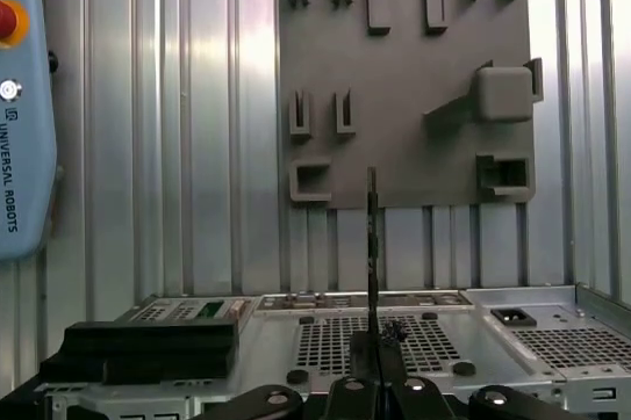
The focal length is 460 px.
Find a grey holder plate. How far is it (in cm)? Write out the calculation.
Position in the image: (409, 78)
Edges: (281, 80), (539, 68)
Size in the image = √((539 − 281)² + (80 − 68)²) = 258 px
Real size ≈ 20.0 cm
Depth = focal length × real size ÷ size in the image = 460 × 20.0 ÷ 258 = 35.7 cm
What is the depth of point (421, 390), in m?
0.12
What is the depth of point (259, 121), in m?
0.38
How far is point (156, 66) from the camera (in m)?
0.38
